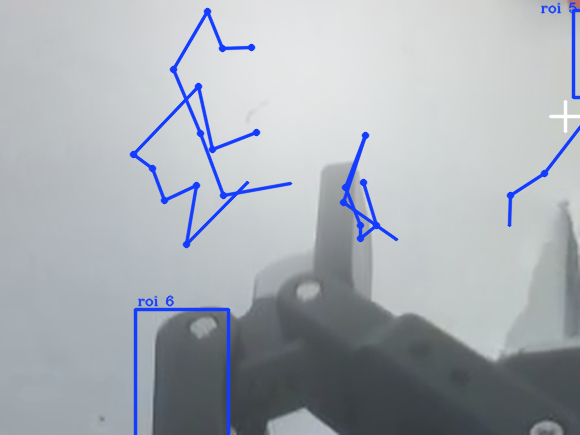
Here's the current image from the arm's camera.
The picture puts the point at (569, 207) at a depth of 590mm.
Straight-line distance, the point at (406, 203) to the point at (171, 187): 115mm.
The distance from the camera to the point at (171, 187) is 605mm.
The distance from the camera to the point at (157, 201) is 610mm.
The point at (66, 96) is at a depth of 584mm.
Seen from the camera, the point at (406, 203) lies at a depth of 597mm.
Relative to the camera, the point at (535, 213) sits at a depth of 594mm.
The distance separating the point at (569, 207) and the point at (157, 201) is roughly 203mm.
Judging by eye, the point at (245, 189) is 602mm from the camera.
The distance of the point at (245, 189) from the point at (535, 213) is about 144mm.
